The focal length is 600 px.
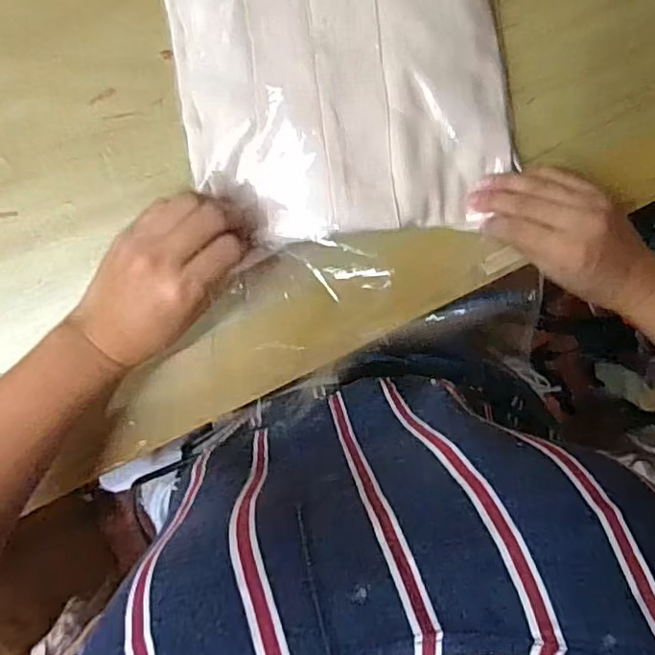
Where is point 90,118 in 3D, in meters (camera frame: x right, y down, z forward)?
(-0.141, -0.131, 0.397)

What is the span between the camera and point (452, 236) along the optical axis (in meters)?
0.385

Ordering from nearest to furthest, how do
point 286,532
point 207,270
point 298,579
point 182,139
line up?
point 298,579, point 286,532, point 207,270, point 182,139

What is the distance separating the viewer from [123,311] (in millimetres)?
354

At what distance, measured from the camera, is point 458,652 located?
7.12 inches

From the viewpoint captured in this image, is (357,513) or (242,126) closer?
(357,513)

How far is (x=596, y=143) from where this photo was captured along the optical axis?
15.64 inches

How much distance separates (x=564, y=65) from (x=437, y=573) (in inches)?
14.11

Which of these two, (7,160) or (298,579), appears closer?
(298,579)

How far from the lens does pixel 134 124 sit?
397 millimetres

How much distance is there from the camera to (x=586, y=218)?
331 mm

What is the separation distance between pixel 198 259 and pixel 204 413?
0.382 ft

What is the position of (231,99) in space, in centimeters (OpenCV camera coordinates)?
(-5.4, -14.0, 37.2)

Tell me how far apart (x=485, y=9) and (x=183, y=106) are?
0.666 ft

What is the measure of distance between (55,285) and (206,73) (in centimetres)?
15.9

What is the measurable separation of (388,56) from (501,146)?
9.2 centimetres

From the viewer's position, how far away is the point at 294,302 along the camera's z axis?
15.62 inches

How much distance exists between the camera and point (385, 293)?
1.273 ft

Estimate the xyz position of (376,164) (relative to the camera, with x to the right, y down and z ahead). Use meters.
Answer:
(0.034, -0.104, 0.373)

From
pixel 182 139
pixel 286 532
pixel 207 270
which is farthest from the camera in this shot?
pixel 182 139

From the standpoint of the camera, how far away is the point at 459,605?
18.9cm

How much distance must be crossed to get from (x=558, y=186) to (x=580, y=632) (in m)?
0.263

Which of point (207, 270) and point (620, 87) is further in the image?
point (620, 87)
